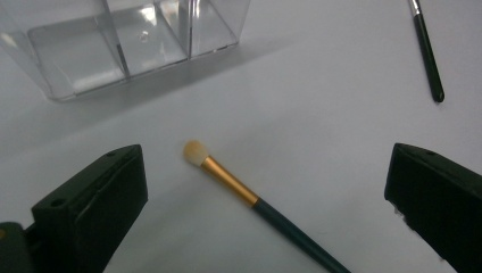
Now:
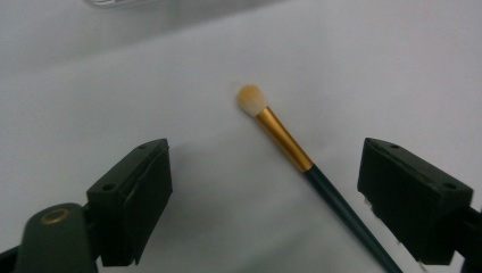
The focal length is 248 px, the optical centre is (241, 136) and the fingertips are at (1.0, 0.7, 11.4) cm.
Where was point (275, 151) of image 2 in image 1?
[222, 193]
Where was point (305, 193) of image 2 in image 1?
[257, 227]
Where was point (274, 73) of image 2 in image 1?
[213, 128]
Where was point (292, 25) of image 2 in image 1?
[223, 91]
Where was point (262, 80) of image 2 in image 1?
[203, 137]
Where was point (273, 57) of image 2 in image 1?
[210, 116]
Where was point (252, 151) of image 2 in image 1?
[200, 196]
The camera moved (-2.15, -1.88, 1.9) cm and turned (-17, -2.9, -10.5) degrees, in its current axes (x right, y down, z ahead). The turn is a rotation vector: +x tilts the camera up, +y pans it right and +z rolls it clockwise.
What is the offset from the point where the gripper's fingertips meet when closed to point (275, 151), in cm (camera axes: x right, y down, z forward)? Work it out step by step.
In image 1: (222, 193)
Lens distortion: small
Corrected for the turn = (222, 193) rotated by (17, 2.9, 10.5) degrees = (232, 116)
Shift in x = 232 - 275 = -43 px
Pixels from centre = 232 - 241 = -9 px
Depth = (focal length * move right - pixels from centre * move ahead) / shift = (248 * (-2.15) - (-9) * 1.9) / (-43) = (-533.2 - (-17.1)) / (-43) = -516.1 / (-43) = 12.0 cm
Right of the camera = (x - centre x) * depth / focal length = (275 - 241) * 12.0 / 248 = 1.6 cm
Down from the camera = (y - centre y) * depth / focal length = (151 - 136) * 12.0 / 248 = 0.7 cm
Offset = (right, down, depth) - fingertips = (1.6, 0.7, 12.0) - (1.0, 0.7, 11.4) = (0.6, 0.0, 0.6) cm
Between the fingers? maybe
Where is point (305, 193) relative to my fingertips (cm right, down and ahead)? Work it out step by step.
In image 1: (257, 227)
Lens distortion: small
Corrected for the turn = (257, 227) rotated by (17, 2.9, 10.5) degrees = (259, 153)
Shift in x = 259 - 305 = -46 px
Pixels from centre = 259 - 241 = 18 px
Depth = (focal length * move right - pixels from centre * move ahead) / shift = (248 * (-2.15) - 18 * 1.9) / (-46) = (-533.2 - 34.2) / (-46) = -567.4 / (-46) = 12.3 cm
Right of the camera = (x - centre x) * depth / focal length = (305 - 241) * 12.3 / 248 = 3.2 cm
Down from the camera = (y - centre y) * depth / focal length = (193 - 136) * 12.3 / 248 = 2.8 cm
Offset = (right, down, depth) - fingertips = (3.2, 2.8, 12.3) - (1.0, 0.7, 11.4) = (2.2, 2.1, 0.9) cm
Between the fingers? no
